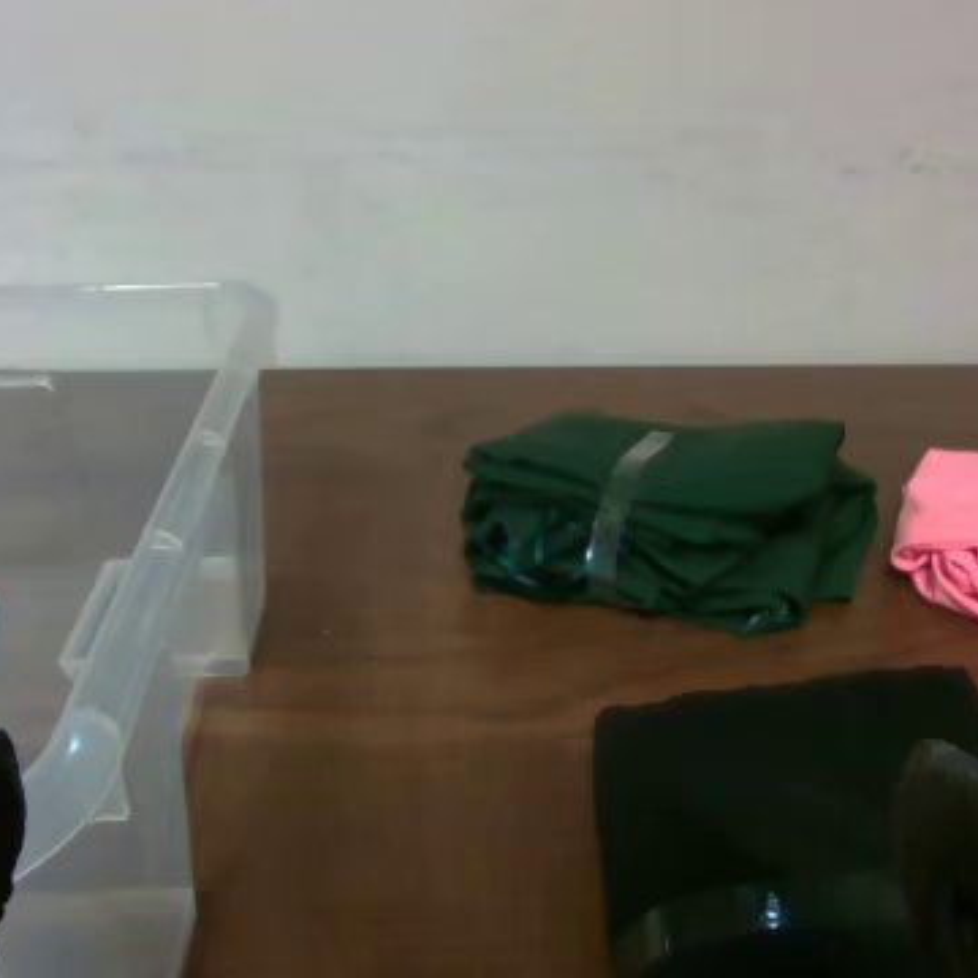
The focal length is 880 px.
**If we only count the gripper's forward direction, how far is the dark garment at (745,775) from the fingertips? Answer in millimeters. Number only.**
124

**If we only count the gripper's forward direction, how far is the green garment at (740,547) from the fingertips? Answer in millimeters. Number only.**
252

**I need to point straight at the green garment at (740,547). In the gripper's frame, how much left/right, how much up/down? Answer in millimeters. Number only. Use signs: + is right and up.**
(+116, -104)

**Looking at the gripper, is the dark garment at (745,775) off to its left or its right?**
right

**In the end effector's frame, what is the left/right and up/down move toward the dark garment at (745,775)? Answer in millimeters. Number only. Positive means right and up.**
(+83, -110)

